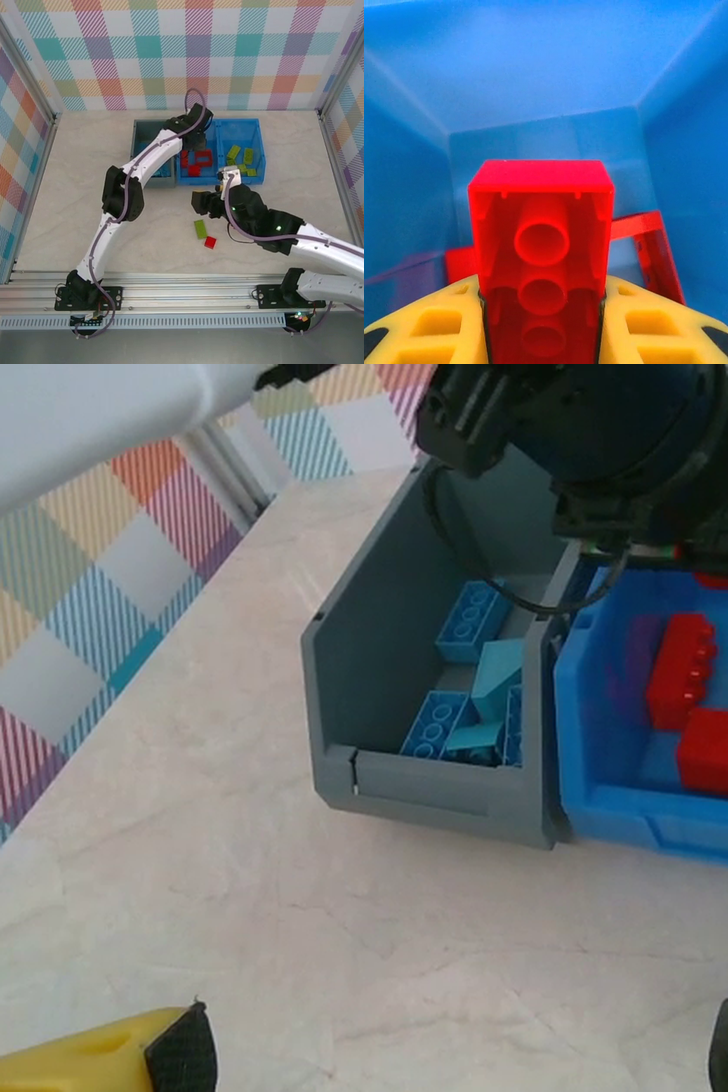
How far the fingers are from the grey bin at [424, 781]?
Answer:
around 11.0 inches
